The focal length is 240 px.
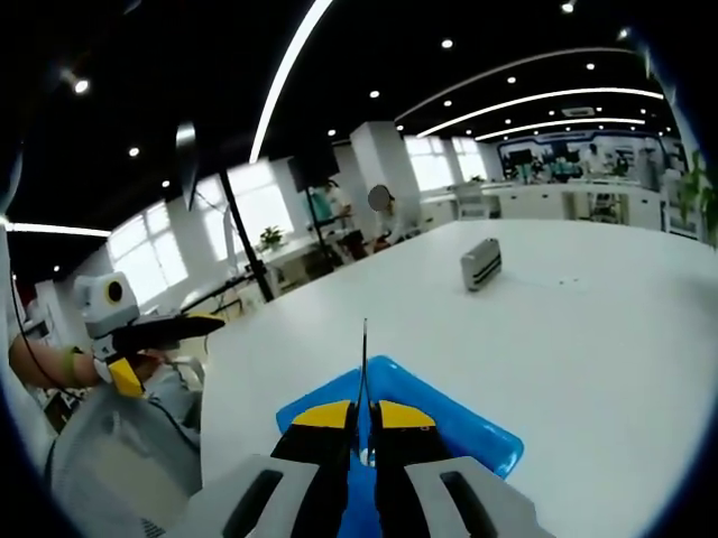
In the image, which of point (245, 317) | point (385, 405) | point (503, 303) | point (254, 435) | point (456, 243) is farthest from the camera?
point (456, 243)

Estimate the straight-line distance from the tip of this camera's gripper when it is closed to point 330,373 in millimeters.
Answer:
197

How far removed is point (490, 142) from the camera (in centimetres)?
512.5

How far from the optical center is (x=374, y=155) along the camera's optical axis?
11.633ft

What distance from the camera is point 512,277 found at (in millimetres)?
395

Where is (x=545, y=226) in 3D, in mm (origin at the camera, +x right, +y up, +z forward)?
(634, 210, 618)

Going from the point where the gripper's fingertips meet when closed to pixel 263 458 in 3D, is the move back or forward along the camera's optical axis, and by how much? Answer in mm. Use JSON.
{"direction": "back", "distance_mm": 74}

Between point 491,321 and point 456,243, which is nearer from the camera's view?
point 491,321

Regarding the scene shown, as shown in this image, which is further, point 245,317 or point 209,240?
point 209,240

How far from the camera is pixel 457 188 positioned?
2687 millimetres

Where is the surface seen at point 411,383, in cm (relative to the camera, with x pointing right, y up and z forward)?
(4.2, -8.2, 18.7)

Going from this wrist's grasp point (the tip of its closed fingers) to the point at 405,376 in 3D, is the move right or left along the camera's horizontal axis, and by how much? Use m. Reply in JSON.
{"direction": "right", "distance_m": 0.034}

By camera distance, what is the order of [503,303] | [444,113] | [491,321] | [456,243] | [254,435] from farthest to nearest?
[444,113] → [456,243] → [503,303] → [491,321] → [254,435]

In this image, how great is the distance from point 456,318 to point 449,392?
0.482 ft

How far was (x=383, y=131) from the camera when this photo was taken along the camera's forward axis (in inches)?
136.81

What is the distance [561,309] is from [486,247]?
188 millimetres

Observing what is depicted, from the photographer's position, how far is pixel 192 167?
54.0cm

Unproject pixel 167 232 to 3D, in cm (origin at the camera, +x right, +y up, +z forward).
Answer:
(-334.1, 94.8, 297.3)

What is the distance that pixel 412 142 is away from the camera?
4.71m

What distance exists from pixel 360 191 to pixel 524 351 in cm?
467.4

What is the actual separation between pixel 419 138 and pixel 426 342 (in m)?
5.94

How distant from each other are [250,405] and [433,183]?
578.5 cm

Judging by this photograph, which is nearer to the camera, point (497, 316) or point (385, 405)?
point (385, 405)

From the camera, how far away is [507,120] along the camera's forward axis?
3864 millimetres

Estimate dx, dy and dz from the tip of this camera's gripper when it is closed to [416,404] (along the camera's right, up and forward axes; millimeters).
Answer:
(44, -40, 61)

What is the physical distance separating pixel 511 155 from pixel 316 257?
4.68 m

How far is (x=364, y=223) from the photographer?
4499 mm
